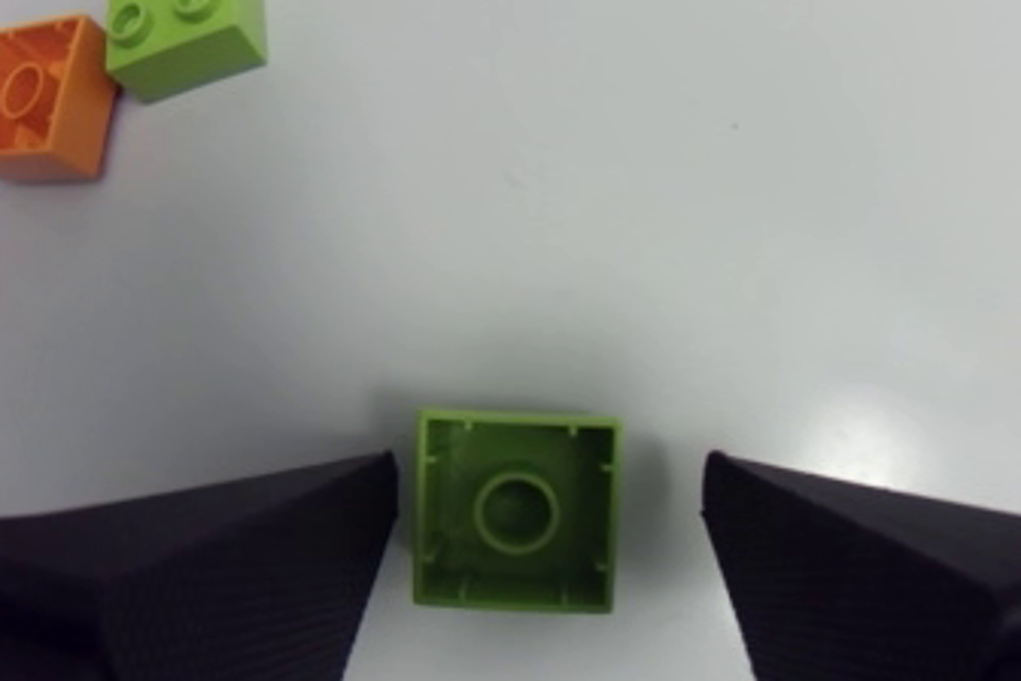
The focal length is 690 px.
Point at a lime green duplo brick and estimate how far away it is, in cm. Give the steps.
Position in the image: (515, 466)
Edges: (418, 508), (615, 514)
Span in the image = sqrt((615 - 418)**2 + (514 - 508)**2) = 197 px
Real span ~ 3.1 cm
Depth = focal length * real span / span in the image = 690 * 3.1 / 197 = 10.9 cm
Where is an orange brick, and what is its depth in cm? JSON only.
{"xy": [44, 86], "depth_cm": 11.1}
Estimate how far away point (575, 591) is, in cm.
10.3
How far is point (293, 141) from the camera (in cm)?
13.1
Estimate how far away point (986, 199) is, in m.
0.135
